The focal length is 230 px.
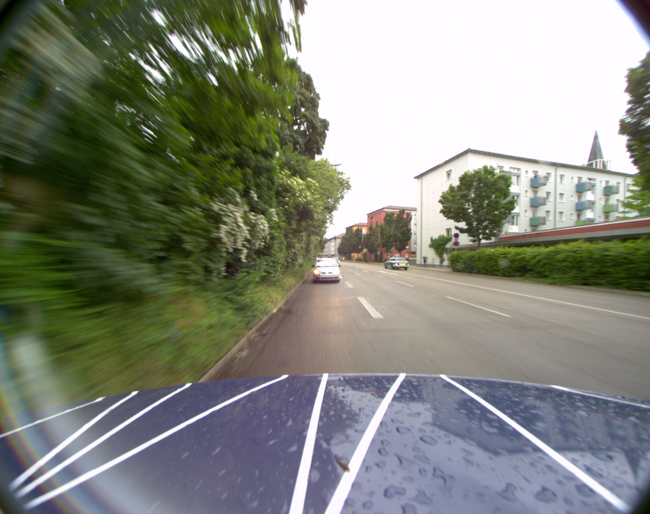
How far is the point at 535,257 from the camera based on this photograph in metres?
15.1

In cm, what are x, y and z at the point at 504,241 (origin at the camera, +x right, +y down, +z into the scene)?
(1910, -198, 2451)

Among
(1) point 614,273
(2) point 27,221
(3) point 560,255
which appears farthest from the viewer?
(3) point 560,255

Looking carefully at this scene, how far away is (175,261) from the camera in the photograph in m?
4.27

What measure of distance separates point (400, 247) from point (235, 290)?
39006 mm

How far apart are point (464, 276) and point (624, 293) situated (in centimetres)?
959

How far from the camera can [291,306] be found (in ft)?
26.0

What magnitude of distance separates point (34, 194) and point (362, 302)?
7803 mm

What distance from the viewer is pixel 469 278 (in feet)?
55.6

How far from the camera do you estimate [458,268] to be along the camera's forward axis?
77.7ft

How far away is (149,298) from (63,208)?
1.33 meters

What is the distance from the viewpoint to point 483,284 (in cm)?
1327

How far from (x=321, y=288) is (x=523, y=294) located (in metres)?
9.05

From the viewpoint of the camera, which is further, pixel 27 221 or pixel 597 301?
pixel 597 301

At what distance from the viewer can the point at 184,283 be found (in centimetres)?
395

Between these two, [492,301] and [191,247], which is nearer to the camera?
[191,247]

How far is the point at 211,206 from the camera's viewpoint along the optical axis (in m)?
5.04

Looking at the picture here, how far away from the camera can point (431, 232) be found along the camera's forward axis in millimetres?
36075

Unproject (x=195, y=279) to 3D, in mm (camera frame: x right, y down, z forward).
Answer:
(-2353, 352, 4117)

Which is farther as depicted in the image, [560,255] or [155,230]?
[560,255]

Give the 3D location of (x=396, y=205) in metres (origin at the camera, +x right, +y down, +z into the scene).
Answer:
(21.41, -16.20, 69.23)

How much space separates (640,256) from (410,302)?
36.2 ft

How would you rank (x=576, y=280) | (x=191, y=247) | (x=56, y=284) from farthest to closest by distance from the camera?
(x=576, y=280), (x=191, y=247), (x=56, y=284)
